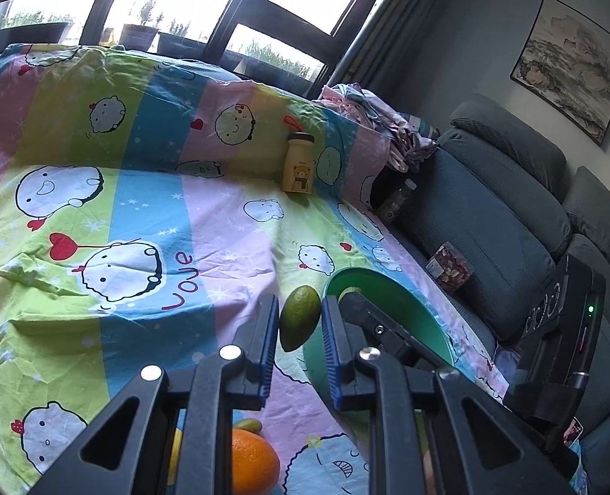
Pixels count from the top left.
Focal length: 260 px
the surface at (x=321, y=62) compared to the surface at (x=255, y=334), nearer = The surface at (x=255, y=334)
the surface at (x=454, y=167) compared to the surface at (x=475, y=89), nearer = The surface at (x=454, y=167)
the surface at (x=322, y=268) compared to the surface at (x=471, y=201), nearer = The surface at (x=322, y=268)
